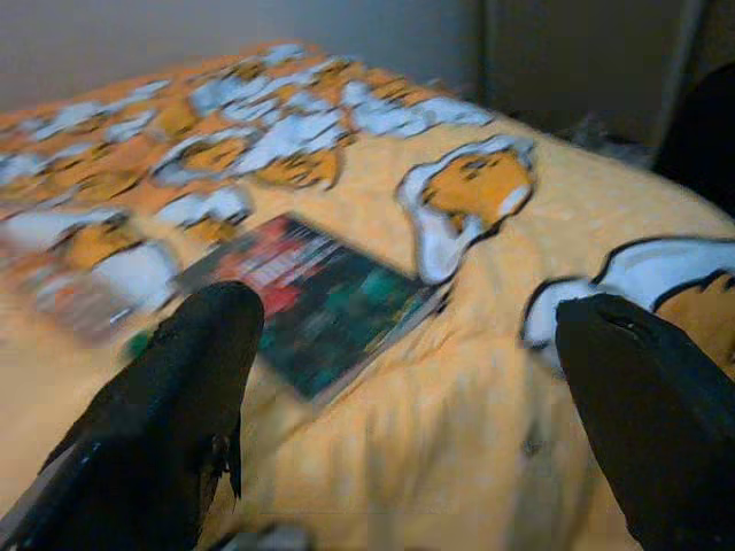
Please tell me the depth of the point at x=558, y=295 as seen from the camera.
Close to 34.2 centimeters.
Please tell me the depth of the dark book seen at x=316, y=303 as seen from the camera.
Close to 36.9 centimeters.
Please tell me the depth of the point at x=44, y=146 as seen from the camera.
Close to 86.1 centimeters.
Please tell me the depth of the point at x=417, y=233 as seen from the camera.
Close to 42.2 centimeters.
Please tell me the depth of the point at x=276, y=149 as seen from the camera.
Close to 65.6 centimeters.
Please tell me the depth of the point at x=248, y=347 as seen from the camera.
Close to 9.4 centimeters.
